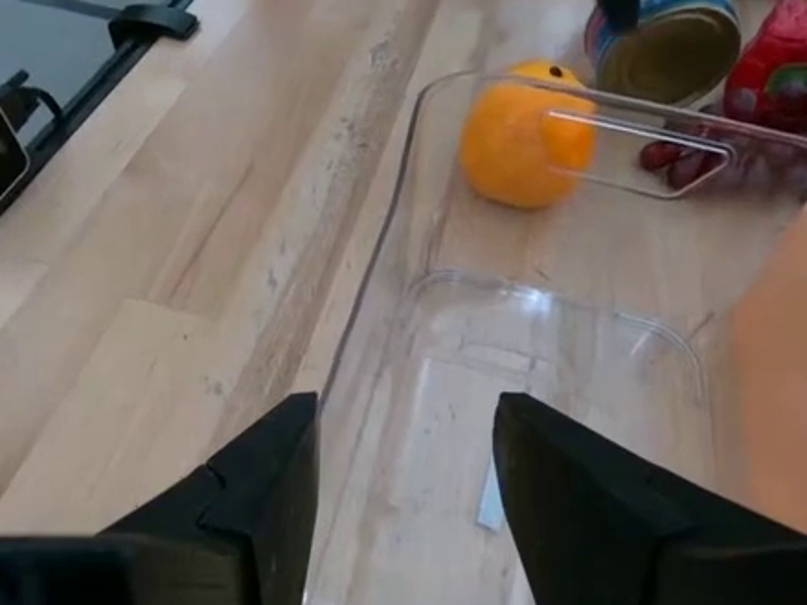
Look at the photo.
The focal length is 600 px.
In this picture, the can is left of the gripper or right?
Answer: That's right.
What left/right and up/down correction puts the orange dead ahead of the jaws?
Answer: Correction is 7.5 centimeters right and 3.0 centimeters up.
How far must you still advance to be level with the orange?
Answer: That'd be 21.2 centimeters.
How far is the can displaced vertically from the end effector's aim, in the end effector frame?
Answer: I'd say 7.1 centimeters up.
